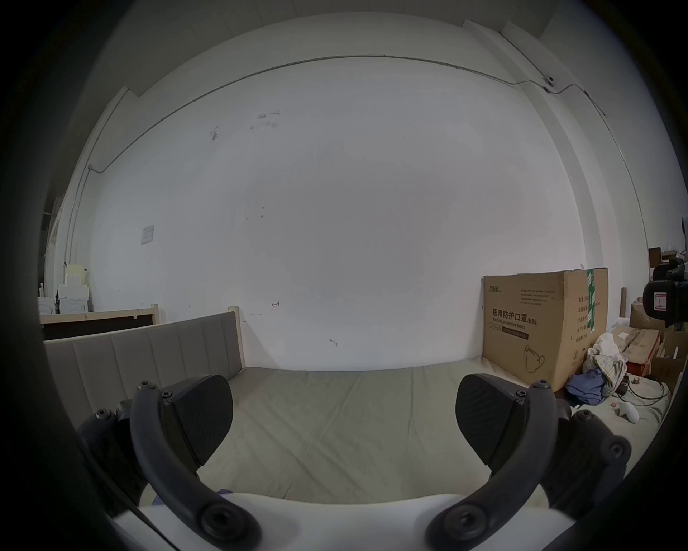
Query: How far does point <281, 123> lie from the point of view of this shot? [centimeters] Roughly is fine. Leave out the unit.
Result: 120
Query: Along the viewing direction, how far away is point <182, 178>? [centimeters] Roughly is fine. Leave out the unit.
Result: 124
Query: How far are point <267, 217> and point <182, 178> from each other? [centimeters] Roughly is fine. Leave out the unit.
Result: 103
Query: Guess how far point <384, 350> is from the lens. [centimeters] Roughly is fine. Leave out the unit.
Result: 109
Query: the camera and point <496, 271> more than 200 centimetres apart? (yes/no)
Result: No
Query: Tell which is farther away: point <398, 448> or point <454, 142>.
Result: point <454, 142>
